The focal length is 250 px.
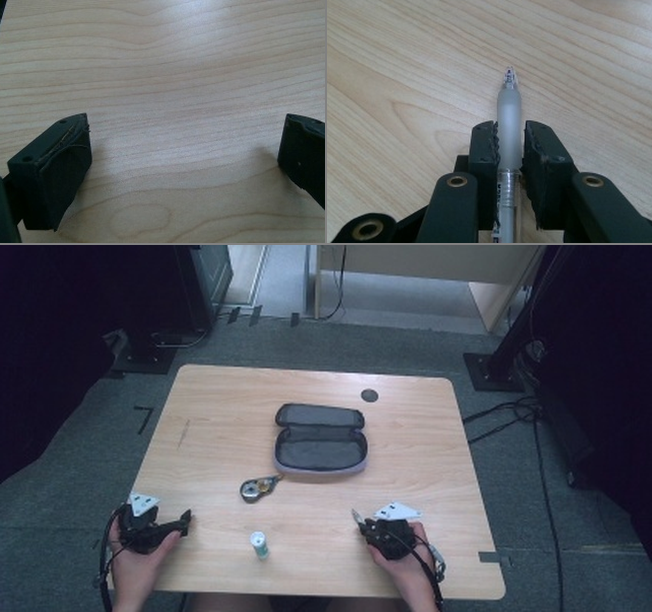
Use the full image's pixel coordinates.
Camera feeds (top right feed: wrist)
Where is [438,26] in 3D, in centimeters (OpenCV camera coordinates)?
(-3.1, -5.8, 15.4)

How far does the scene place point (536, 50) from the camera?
0.455 feet

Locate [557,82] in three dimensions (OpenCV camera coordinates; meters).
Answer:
(0.035, -0.020, 0.129)

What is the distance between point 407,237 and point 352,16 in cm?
16.1

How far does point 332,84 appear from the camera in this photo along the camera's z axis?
14.3cm

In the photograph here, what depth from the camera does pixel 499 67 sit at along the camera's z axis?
13.6 cm

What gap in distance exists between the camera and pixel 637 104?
0.119 metres

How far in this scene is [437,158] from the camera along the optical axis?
0.117 meters

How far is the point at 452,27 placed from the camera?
0.152 meters

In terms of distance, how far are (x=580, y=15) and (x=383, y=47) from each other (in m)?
0.118

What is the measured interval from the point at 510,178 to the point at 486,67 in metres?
0.071

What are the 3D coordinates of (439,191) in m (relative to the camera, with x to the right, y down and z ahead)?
(-0.013, 0.018, 0.064)

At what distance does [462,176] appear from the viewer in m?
0.070

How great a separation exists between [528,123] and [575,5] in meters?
0.098

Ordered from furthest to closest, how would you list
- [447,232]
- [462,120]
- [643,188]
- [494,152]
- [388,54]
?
1. [388,54]
2. [462,120]
3. [643,188]
4. [494,152]
5. [447,232]

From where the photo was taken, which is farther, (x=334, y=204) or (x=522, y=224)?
(x=334, y=204)

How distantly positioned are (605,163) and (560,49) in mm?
66

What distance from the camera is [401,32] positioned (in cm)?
15.5

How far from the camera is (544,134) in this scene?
0.086 metres

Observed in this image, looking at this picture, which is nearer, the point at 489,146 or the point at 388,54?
the point at 489,146

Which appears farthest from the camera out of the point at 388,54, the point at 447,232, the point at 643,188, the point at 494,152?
the point at 388,54

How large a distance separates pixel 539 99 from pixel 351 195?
0.327ft

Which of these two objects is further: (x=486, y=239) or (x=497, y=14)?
(x=497, y=14)
